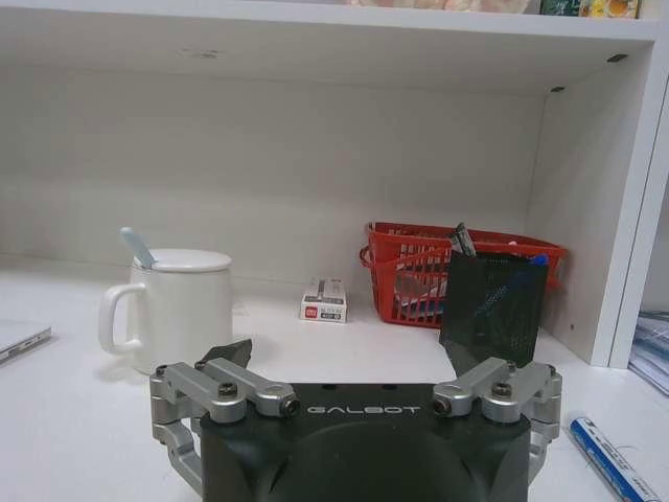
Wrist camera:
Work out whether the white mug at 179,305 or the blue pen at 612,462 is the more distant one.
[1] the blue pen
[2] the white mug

[2] the white mug

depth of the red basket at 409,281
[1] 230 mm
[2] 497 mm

[2] 497 mm

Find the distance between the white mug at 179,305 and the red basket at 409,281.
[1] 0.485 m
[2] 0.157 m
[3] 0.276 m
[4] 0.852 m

[3] 0.276 m

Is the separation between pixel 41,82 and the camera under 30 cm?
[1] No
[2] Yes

[1] No

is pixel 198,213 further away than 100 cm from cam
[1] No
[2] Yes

[1] No

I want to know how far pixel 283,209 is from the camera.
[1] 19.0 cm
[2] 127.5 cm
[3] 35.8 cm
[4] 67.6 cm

[4] 67.6 cm

